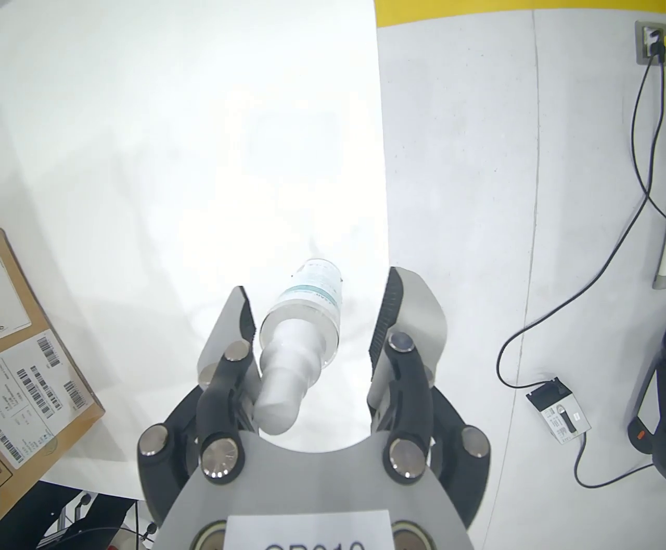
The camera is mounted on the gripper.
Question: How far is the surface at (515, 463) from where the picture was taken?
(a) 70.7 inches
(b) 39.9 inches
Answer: b

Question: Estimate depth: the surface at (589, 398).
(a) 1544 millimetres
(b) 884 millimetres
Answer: b

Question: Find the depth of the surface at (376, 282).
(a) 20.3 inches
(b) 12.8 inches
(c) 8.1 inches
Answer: c

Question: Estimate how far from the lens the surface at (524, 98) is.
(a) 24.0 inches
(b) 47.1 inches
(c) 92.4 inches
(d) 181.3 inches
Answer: a

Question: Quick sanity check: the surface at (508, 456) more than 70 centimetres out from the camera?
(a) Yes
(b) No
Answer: a

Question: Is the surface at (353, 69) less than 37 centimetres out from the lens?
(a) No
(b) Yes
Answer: b

